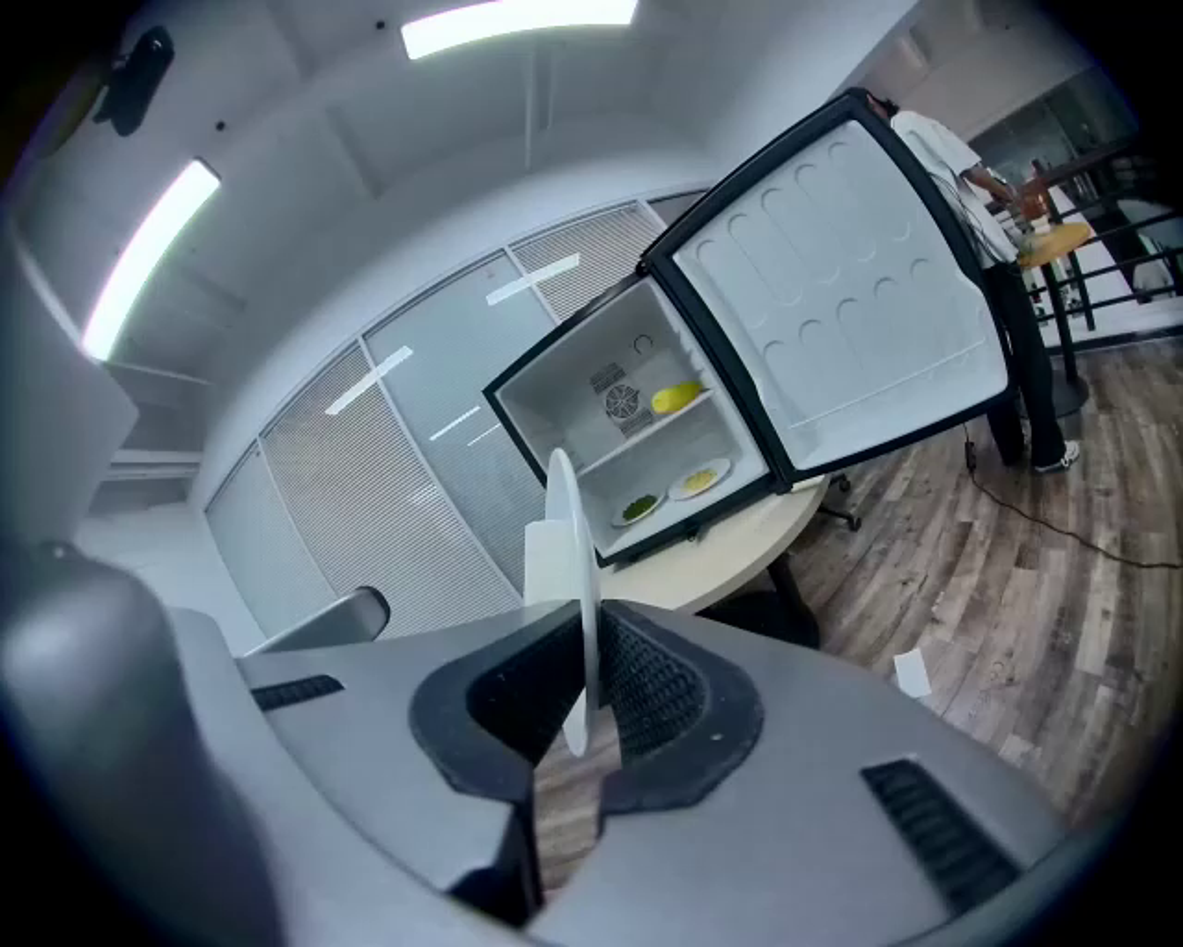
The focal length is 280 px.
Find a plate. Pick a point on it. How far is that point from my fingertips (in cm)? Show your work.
Where the fingertips would meet: at (576, 599), depth ≈ 10.7 cm
Plate: at (721, 465), depth ≈ 57.3 cm
Forward = object depth - fingertip depth = 57.3 - 10.7 = 46.6 cm
Right of the fingertips ≈ 28.4 cm
Down from the fingertips ≈ -6.0 cm
Straight-line distance = sqrt(forward^2 + right^2 + down^2) = sqrt(46.6^2 + 28.4^2 + (-6.0)^2) = 54.9 cm
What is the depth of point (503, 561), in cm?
156.1
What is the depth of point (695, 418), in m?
0.657
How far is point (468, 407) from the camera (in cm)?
151.1
